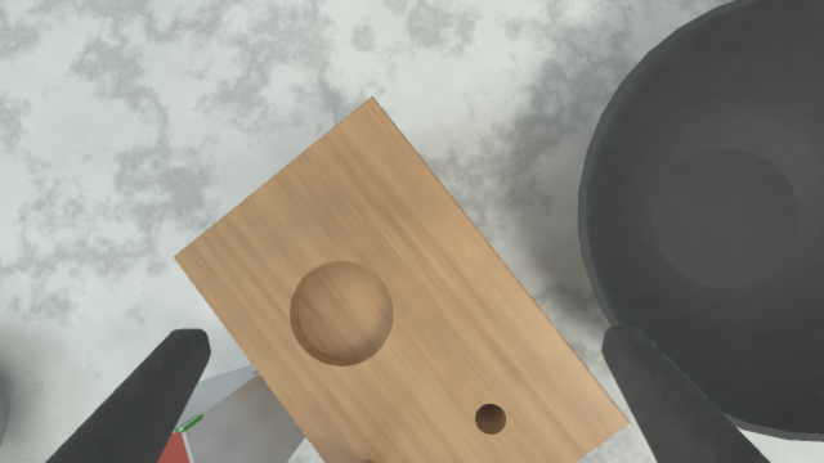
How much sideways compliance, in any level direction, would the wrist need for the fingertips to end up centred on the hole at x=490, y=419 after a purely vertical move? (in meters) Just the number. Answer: 0.052
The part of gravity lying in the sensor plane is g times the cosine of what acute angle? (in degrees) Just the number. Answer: 85
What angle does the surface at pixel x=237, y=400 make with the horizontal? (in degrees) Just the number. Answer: 90
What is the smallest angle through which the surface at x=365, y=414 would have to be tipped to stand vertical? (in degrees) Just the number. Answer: 90
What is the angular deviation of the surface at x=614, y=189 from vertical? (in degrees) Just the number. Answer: 46
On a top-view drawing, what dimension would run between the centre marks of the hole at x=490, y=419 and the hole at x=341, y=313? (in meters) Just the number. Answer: 0.066
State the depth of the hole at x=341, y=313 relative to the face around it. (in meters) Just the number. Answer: 0.011
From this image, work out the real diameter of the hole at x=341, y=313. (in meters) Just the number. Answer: 0.039
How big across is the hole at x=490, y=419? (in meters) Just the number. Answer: 0.011
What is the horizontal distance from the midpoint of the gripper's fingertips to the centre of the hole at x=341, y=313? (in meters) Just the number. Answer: 0.035
